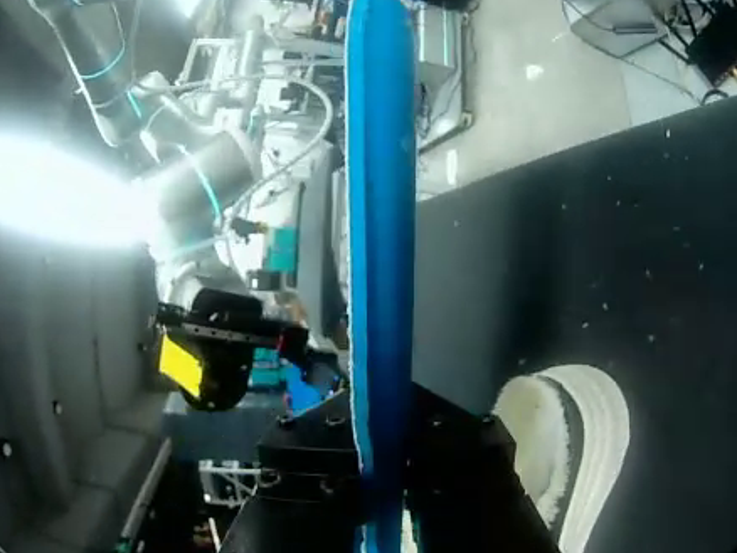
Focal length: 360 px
viewer distance to the spot at [534, 276] (inches) = 9.1
depth of the insole at [381, 180] (inches) = 2.4
extra camera distance the spot at [668, 93] compared to the sneaker at [564, 441] (inches) = 16.1
estimated depth of the spot at [110, 325] (inches) = 148.3
depth to the spot at [288, 424] (inches) = 3.4
